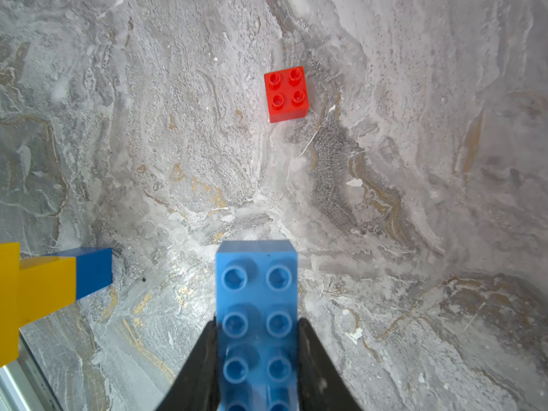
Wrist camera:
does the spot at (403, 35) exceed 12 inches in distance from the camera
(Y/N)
N

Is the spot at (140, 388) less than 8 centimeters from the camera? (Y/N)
N

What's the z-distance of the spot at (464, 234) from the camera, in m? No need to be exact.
around 0.20 meters

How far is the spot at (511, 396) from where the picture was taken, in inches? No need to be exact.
around 8 inches

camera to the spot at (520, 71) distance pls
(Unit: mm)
around 200 millimeters

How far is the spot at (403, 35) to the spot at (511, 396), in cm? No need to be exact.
around 29 centimeters

